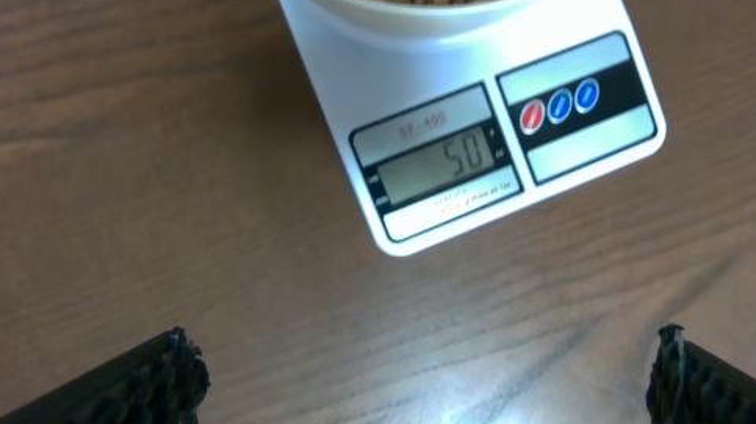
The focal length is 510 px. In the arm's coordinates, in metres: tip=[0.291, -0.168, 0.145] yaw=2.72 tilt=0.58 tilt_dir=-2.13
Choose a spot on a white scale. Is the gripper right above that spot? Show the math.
White scale: at (492, 118)
Where the gripper would land: (401, 293)
Error right in the picture ≈ 0.041 m
Error up in the picture ≈ 0.084 m
Picture right, in the arm's axes = (cos(yaw), sin(yaw)) = (cos(2.72), sin(2.72)) = (-0.912, 0.409)
Picture up, in the arm's axes = (-sin(yaw), cos(yaw)) = (-0.409, -0.912)
Move = error right × picture right + error up × picture up = 0.041 × (-0.912, 0.409) + 0.084 × (-0.409, -0.912) = (-0.072, -0.060) m
Goal = tip + move = (0.291, -0.168) + (-0.072, -0.060) = (0.219, -0.228) m
Distance to move = √((-0.072)² + (-0.060)²) = 0.094 m
Lined up (within 0.02 m)? 0.094 ≥ 0.02, so no
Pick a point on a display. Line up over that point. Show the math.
Display: at (453, 158)
Where the gripper would land: (401, 293)
Error right in the picture ≈ 0.023 m
Error up in the picture ≈ 0.064 m
Picture right, in the arm's axes = (cos(yaw), sin(yaw)) = (cos(2.72), sin(2.72)) = (-0.912, 0.409)
Picture up, in the arm's axes = (-sin(yaw), cos(yaw)) = (-0.409, -0.912)
Move = error right × picture right + error up × picture up = 0.023 × (-0.912, 0.409) + 0.064 × (-0.409, -0.912) = (-0.047, -0.049) m
Goal = tip + move = (0.291, -0.168) + (-0.047, -0.049) = (0.244, -0.217) m
Distance to move = √((-0.047)² + (-0.049)²) = 0.068 m
Lined up before the move (within 0.02 m)? 0.068 ≥ 0.02, so no
